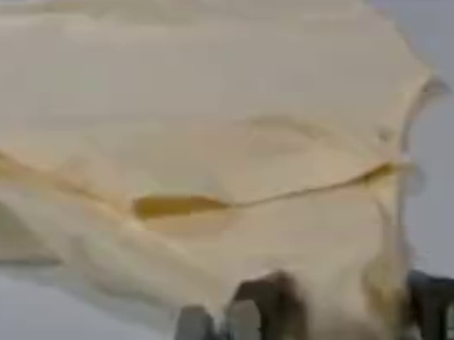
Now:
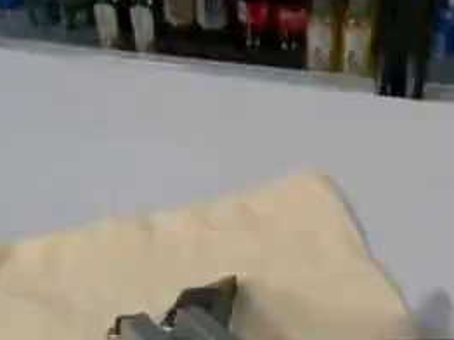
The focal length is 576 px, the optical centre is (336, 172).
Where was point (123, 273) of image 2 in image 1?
[212, 59]
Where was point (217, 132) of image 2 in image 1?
[257, 8]
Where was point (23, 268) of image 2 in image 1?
[156, 58]
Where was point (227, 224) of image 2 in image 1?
[267, 42]
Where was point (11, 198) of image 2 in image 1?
[140, 36]
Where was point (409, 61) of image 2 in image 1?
hidden
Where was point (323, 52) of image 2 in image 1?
hidden
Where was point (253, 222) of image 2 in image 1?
[282, 41]
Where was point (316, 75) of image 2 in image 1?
hidden
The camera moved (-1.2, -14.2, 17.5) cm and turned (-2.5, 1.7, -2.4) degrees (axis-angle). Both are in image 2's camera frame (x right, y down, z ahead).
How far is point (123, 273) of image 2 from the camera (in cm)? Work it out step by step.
In image 1: (212, 59)
Lens distortion: small
Without the rotation = (212, 59) rotated by (2.5, -1.7, 2.4) degrees = (198, 26)
Shift in y = 26 - 273 = -247 px
Pixels from centre = 26 - 172 = -146 px
Depth = (focal length × move down - pixels from centre × move ahead) / shift = (576 × (-14.2) - (-146) × 17.5) / (-247) = (-8179.2 - (-2555)) / (-247) = -5624.2 / (-247) = 22.8 cm
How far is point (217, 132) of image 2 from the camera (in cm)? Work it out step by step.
In image 1: (257, 8)
Lens distortion: small
Without the rotation = (257, 8) rotated by (2.5, -1.7, 2.4) degrees = (246, -24)
Shift in y = -24 - 132 = -156 px
Pixels from centre = -24 - 172 = -196 px
Depth = (focal length × move down - pixels from centre × move ahead) / shift = (576 × (-14.2) - (-196) × 17.5) / (-156) = (-8179.2 - (-3430)) / (-156) = -4749.2 / (-156) = 30.4 cm
